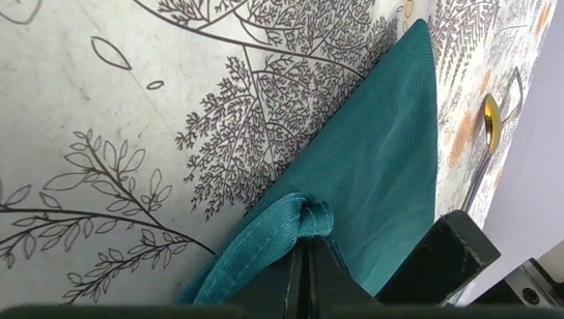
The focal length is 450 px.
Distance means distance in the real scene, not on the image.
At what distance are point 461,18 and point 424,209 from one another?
0.358ft

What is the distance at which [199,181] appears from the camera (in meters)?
0.108

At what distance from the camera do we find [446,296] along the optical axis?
145mm

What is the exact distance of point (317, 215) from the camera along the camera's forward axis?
5.68 inches

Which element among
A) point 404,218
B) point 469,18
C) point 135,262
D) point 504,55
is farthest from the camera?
point 504,55

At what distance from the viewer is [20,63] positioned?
68mm

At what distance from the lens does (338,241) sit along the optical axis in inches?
6.92

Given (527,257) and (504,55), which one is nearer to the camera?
(504,55)

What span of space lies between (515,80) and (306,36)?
45.1 cm

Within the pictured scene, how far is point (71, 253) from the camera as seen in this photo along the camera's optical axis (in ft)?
0.277

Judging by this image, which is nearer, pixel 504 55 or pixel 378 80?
pixel 378 80

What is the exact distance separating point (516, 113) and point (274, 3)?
1.942 feet

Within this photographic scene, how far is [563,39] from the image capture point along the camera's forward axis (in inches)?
25.21

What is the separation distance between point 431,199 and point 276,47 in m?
0.144

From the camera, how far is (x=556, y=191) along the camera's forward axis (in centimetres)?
69.0

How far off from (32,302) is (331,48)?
4.03 inches

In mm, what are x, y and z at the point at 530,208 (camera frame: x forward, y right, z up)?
(720, 420, -83)

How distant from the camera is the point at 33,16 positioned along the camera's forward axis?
6.8 cm

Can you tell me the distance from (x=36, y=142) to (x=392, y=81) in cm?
12.6

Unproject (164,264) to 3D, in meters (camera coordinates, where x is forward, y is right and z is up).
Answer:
(0.106, -0.028, -0.025)

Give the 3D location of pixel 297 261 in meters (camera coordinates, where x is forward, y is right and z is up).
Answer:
(0.110, 0.004, -0.026)

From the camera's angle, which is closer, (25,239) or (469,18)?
(25,239)

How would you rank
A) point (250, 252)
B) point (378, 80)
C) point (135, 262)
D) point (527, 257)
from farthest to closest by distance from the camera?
point (527, 257), point (378, 80), point (250, 252), point (135, 262)
